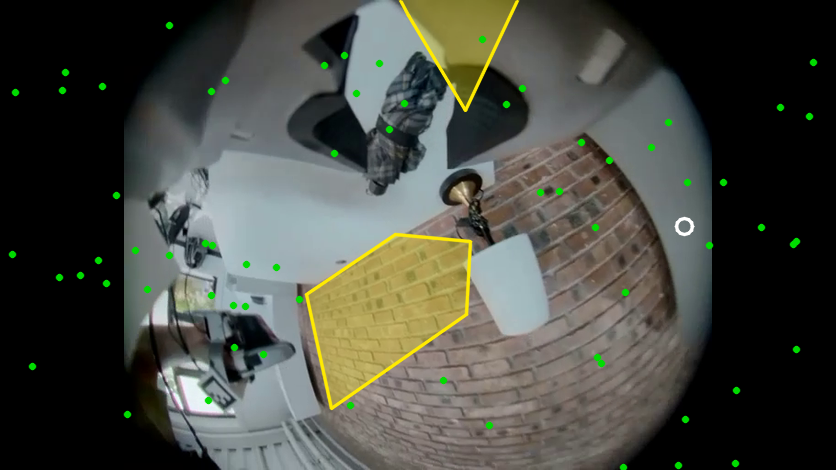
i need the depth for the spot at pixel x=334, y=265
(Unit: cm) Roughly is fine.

67 centimeters

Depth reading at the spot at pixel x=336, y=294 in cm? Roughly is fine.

76 centimeters

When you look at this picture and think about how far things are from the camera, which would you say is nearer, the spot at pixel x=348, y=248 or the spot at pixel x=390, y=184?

the spot at pixel x=390, y=184

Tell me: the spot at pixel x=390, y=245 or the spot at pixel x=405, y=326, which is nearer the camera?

the spot at pixel x=405, y=326

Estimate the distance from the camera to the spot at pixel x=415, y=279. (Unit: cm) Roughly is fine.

49 centimeters

